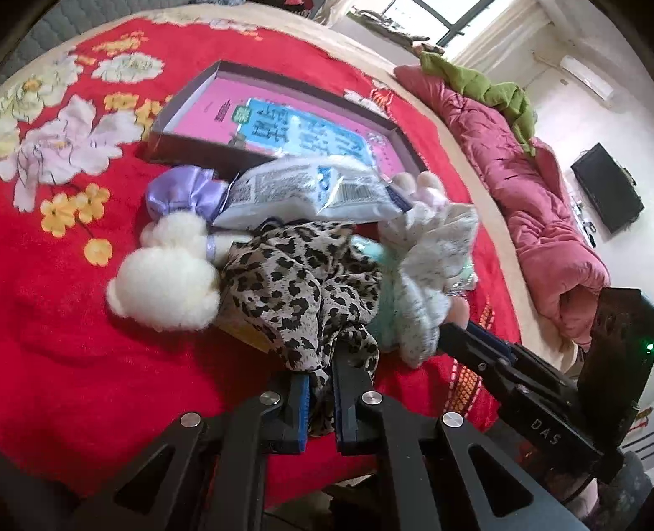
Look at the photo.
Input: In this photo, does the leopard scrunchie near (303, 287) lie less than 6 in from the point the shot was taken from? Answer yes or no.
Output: yes
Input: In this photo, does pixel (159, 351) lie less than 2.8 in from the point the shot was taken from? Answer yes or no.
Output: no
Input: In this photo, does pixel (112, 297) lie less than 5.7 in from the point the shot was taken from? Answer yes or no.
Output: yes
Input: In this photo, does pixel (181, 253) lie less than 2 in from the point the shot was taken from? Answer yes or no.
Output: no
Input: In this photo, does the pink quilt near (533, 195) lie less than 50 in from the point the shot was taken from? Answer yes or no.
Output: yes
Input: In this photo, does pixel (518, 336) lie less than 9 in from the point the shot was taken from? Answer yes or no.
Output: no
